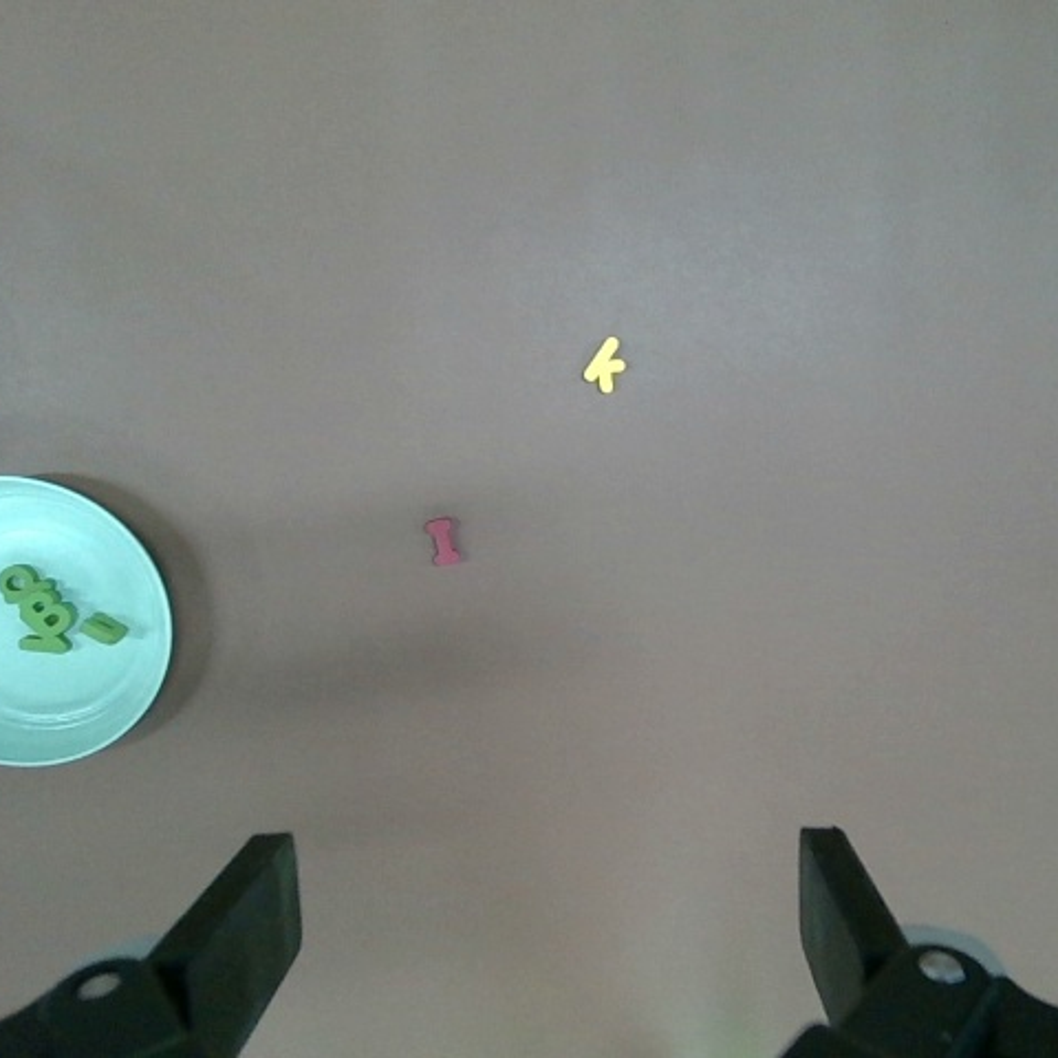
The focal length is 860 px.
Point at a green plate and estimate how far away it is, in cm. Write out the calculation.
Location: (1, 704)
Edges: (34, 481), (34, 765)
Size in pixels = 765 - 481 = 284 px
Physical size ≈ 19.6 cm
Depth = focal length × physical size / size in pixels = 860 × 19.6 / 284 = 59.4 cm
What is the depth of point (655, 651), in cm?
62.0
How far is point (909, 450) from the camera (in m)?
0.608
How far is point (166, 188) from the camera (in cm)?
54.6
